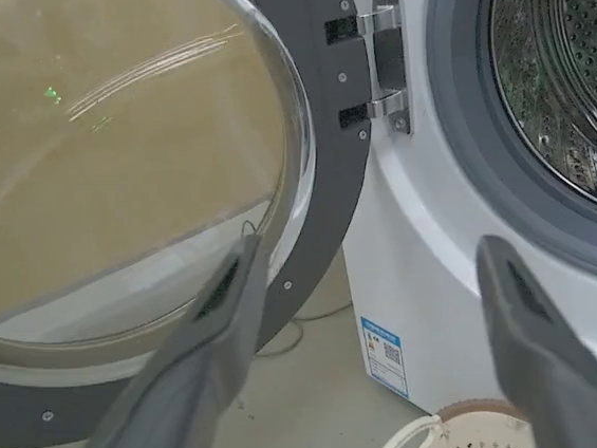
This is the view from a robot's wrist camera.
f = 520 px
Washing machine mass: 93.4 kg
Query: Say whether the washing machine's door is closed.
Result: No, it's open.
Query: depth of the spot at pixel x=215, y=202
Measure in meters.
Result: 0.429 m.
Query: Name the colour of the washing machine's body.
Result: The washing machine's body is white.
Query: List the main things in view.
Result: Washing machine, its round door, metal hinge, label with a QR code, basket-like container, cable, gripper fingers
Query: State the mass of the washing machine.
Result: 93.4 kg
Query: What's the distance to the spot at pixel x=232, y=174 from the camera position? Measure in meters.
Result: 0.427 m.
Query: 0.5 m — is the spot at pixel x=12, y=16 closer than that to the camera? (Y/N)
Result: Y.
